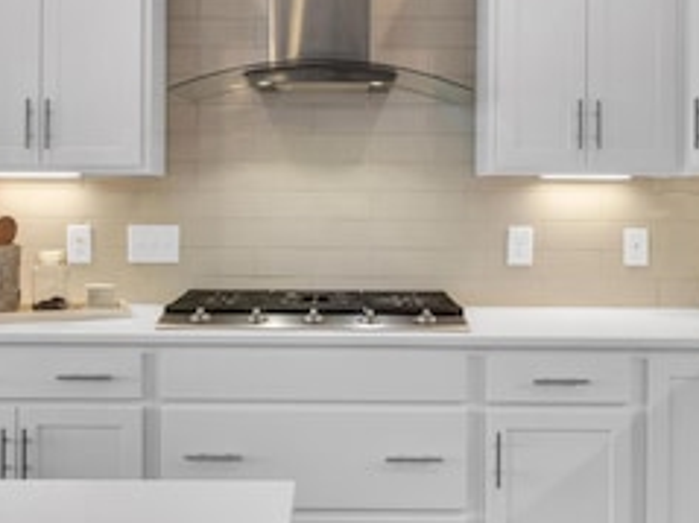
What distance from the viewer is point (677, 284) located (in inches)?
136

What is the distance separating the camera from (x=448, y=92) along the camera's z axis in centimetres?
338

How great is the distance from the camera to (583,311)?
11.2 feet

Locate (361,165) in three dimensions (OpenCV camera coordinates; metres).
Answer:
(0.04, -0.33, 3.42)

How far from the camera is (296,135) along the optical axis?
341cm

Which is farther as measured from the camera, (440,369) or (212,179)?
(212,179)

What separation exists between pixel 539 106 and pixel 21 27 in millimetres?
1581

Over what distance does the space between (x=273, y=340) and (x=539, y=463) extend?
810 millimetres

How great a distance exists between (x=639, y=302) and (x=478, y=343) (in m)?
0.86

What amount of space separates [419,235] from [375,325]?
61cm

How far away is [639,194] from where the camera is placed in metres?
3.42

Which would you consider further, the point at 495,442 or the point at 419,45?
the point at 419,45

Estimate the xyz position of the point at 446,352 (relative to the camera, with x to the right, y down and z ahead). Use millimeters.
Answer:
(266, 247, 2869)

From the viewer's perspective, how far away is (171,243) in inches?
134

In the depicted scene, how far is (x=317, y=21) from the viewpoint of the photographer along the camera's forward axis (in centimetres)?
313

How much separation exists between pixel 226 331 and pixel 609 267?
4.48ft

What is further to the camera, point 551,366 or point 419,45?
point 419,45

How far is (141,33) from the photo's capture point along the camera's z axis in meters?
3.01

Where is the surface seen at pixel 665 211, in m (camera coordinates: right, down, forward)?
(1.05, -0.17, 3.43)

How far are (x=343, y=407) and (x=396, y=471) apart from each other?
0.76 ft

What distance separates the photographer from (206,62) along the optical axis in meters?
3.38
